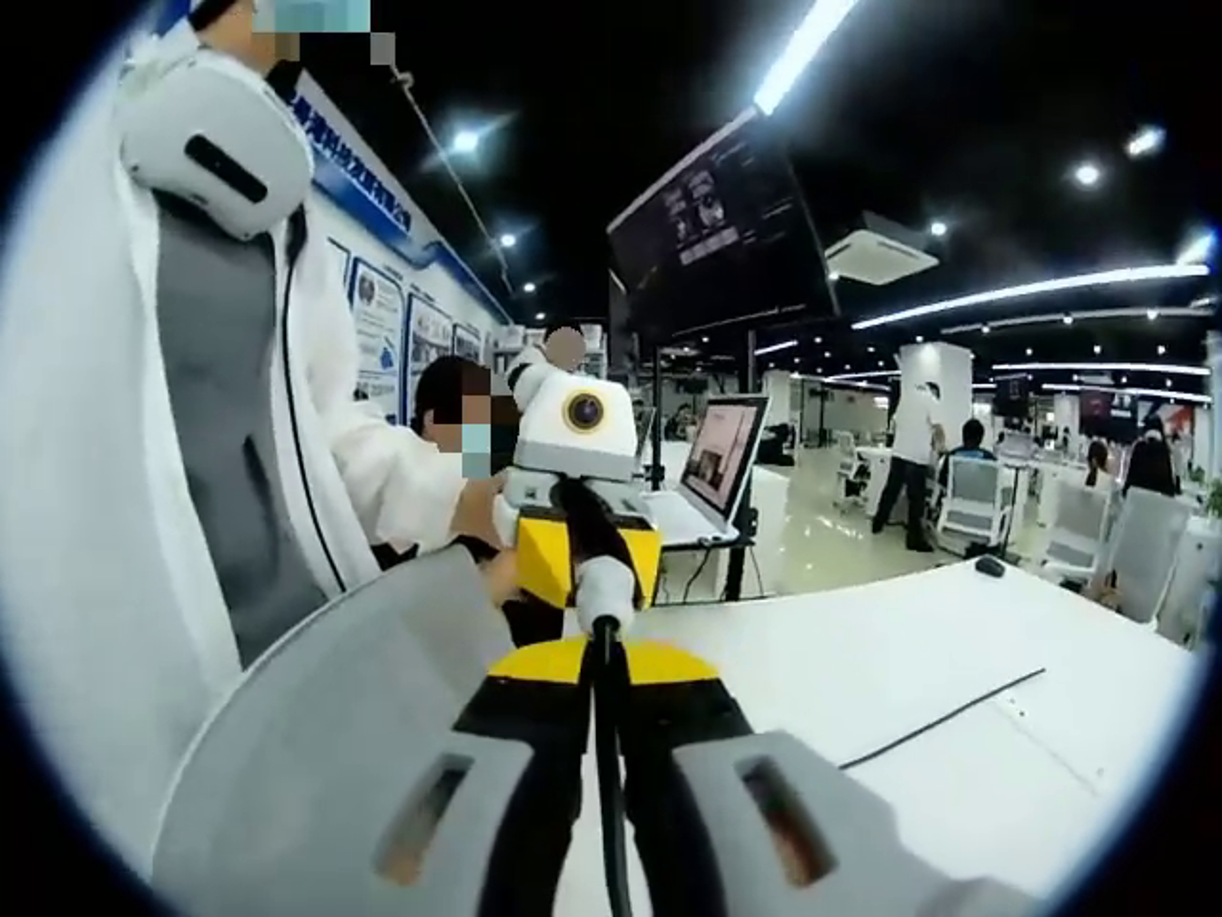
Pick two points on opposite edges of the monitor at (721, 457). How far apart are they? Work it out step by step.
Physical size ≈ 21.9 cm
Opposite edges: (706, 503), (742, 396)
Size in pixels = √((742 - 706)² + (503 - 396)²) = 113 px
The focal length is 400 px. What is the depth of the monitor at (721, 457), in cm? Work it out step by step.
Distance from the camera = focal length · physical size / size in pixels = 400 · 21.9 / 113 = 77.5 cm
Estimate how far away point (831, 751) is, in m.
0.304
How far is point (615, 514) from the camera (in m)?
0.204
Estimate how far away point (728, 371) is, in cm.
442.8
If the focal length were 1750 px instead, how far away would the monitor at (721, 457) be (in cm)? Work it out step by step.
Distance from the camera = focal length · physical size / size in pixels = 1750 · 21.9 / 113 = 339.2 cm
